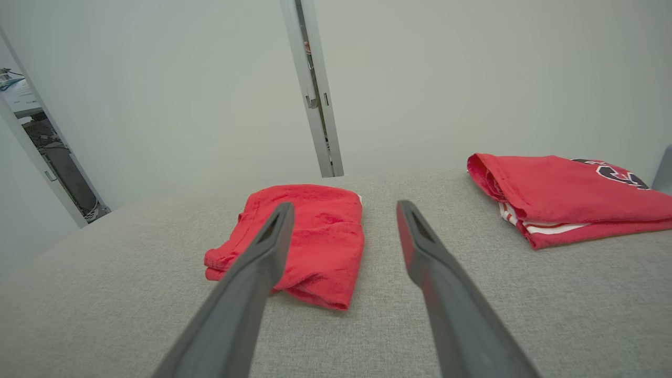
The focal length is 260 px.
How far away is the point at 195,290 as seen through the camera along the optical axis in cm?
29.8

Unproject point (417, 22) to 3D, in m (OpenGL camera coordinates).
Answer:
(0.202, 0.409, -0.631)

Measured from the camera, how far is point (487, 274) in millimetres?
248

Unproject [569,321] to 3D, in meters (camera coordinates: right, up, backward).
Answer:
(0.188, -0.107, -0.198)

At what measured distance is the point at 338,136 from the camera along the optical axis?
0.797m

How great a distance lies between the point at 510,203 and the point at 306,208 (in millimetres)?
239

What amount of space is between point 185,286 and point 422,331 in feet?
0.883

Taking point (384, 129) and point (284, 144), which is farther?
point (284, 144)

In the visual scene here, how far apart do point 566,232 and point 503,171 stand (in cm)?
10.3

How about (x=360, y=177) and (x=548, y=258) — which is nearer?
(x=548, y=258)

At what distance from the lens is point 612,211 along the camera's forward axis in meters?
0.262

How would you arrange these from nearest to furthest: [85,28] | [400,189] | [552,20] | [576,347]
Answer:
[576,347] → [400,189] → [552,20] → [85,28]

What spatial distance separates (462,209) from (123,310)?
436 millimetres

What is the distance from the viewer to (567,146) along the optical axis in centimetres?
70.9

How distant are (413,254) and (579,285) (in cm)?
24.4

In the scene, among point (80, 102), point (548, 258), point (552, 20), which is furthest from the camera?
point (80, 102)

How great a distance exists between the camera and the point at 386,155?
31.63 inches

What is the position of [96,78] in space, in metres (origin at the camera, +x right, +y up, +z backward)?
(-0.797, 0.364, -0.826)

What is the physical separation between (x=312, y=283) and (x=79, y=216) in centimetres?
106.7

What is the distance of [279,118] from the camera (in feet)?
2.623

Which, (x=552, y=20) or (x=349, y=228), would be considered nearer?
(x=349, y=228)

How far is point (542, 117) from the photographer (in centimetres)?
68.7

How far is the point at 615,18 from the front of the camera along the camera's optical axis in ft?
1.834
